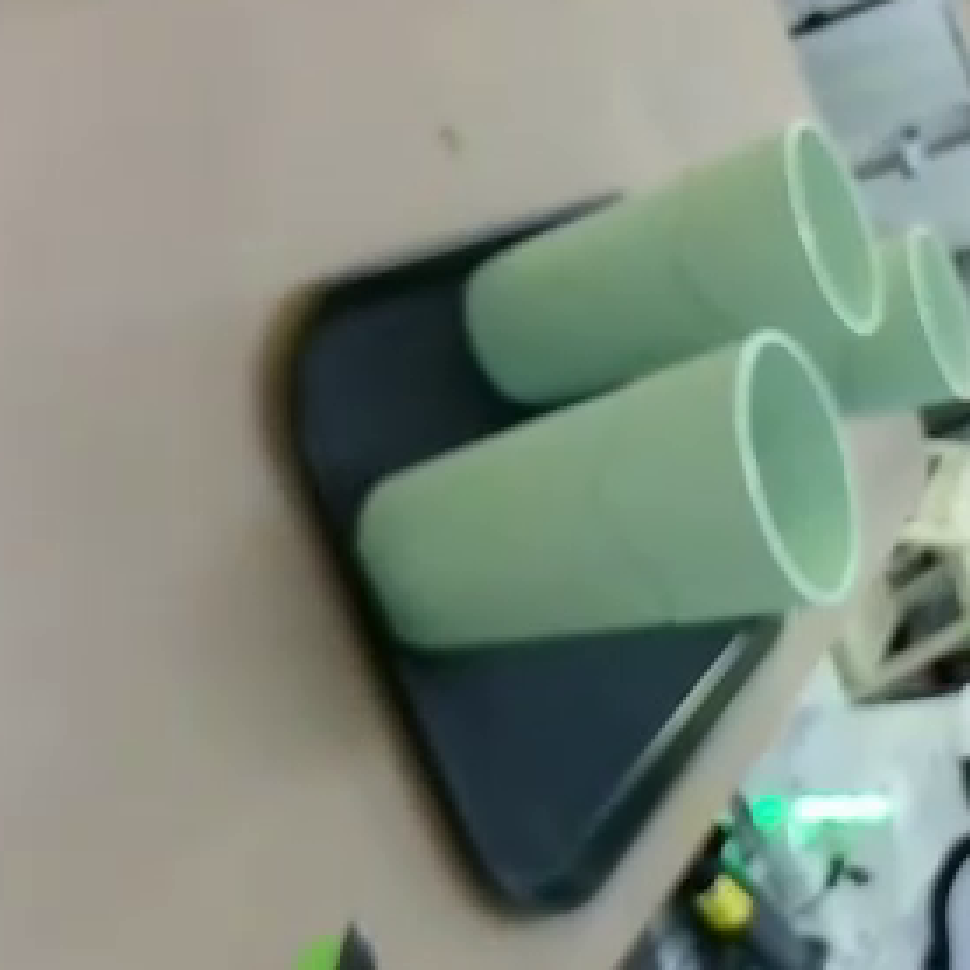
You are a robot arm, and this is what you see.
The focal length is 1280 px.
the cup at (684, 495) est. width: 72 mm
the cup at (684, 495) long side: 173 mm
